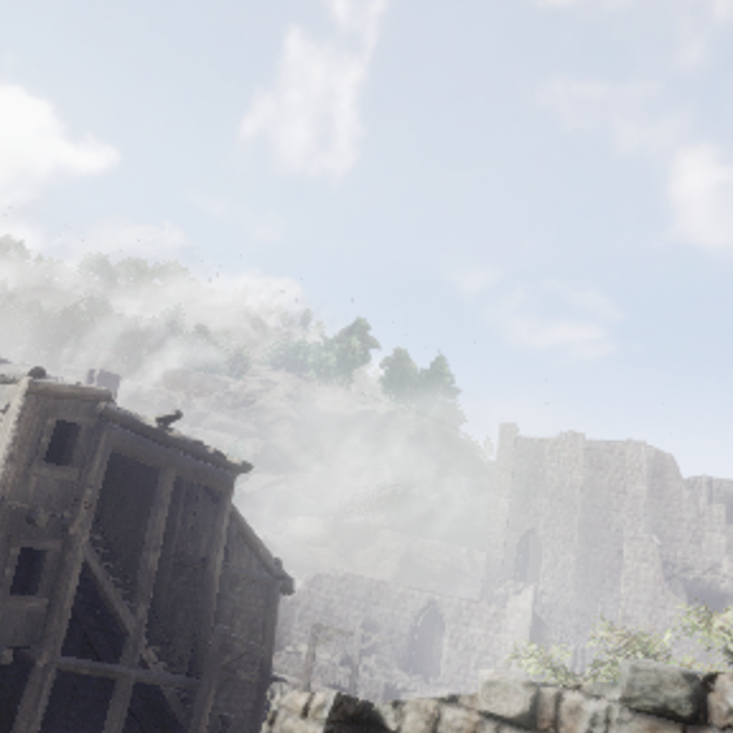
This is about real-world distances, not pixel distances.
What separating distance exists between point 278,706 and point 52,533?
32.0ft

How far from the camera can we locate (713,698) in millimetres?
8517

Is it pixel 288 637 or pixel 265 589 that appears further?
pixel 288 637

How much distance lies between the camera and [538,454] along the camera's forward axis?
6873cm

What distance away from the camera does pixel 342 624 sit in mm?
48177

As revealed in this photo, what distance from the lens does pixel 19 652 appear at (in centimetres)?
1695

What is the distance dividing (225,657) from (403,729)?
10164 millimetres

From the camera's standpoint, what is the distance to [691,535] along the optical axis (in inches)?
2537

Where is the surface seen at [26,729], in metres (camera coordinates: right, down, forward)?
(-7.08, 7.52, 16.44)

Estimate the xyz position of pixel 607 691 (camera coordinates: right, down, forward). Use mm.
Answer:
(2254, 3184, 8980)

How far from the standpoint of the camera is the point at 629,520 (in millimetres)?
65300

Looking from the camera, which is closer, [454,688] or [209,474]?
[209,474]

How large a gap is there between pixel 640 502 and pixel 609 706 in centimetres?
5939

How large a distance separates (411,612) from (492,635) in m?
4.36

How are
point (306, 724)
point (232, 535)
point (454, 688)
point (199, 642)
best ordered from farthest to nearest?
point (454, 688), point (232, 535), point (199, 642), point (306, 724)

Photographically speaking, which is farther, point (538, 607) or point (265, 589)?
point (538, 607)

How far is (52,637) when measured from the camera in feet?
56.0

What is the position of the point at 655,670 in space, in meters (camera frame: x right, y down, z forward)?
(2.63, 2.88, 8.75)

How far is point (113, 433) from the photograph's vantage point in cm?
1855

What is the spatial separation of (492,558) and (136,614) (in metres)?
50.5

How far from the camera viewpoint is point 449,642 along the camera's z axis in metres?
46.8

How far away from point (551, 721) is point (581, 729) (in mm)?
304

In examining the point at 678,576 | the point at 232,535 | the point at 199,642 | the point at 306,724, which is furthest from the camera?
the point at 678,576
